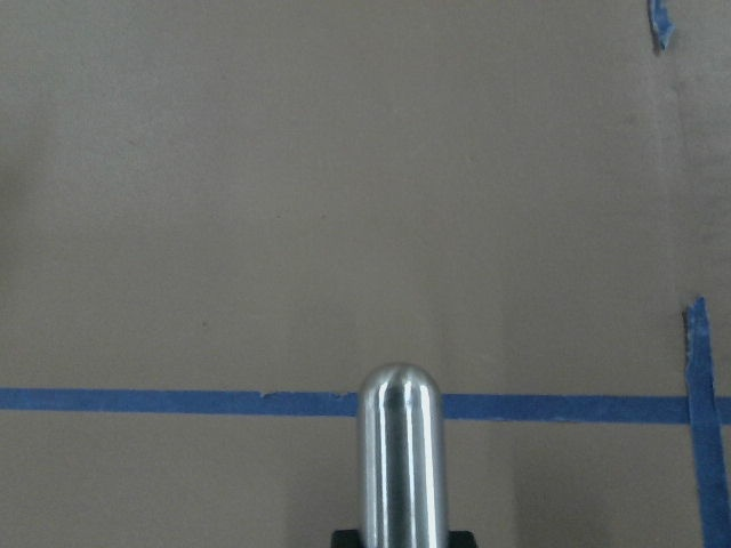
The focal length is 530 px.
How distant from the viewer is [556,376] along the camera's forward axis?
20.4 cm

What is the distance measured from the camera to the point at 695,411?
0.630 ft

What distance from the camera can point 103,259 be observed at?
25.4 cm

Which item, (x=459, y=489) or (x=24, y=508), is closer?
(x=459, y=489)

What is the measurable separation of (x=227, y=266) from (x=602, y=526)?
0.182 meters

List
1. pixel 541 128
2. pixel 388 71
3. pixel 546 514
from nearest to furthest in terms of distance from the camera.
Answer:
pixel 546 514, pixel 541 128, pixel 388 71

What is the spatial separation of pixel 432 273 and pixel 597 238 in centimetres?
6.7

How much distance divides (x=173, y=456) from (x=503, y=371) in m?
0.143

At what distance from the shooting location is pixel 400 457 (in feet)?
0.480

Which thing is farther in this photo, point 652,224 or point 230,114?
point 230,114

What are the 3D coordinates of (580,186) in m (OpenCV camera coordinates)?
(0.088, -0.037, 0.218)

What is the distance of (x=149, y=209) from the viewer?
0.255 metres

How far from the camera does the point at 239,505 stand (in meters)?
0.216

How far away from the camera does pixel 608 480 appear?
0.192 metres

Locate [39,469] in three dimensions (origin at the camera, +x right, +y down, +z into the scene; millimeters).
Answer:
(-146, 86, 237)

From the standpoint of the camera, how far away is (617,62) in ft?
0.742

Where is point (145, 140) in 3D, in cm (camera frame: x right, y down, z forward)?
(-11.0, -6.8, 26.5)

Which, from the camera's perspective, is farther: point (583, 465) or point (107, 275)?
point (107, 275)

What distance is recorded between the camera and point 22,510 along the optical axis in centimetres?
23.4

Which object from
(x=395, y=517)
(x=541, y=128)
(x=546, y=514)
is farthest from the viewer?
(x=541, y=128)

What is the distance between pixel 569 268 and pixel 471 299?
0.133ft

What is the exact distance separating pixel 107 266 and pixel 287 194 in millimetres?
93

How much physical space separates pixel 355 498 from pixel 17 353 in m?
0.175
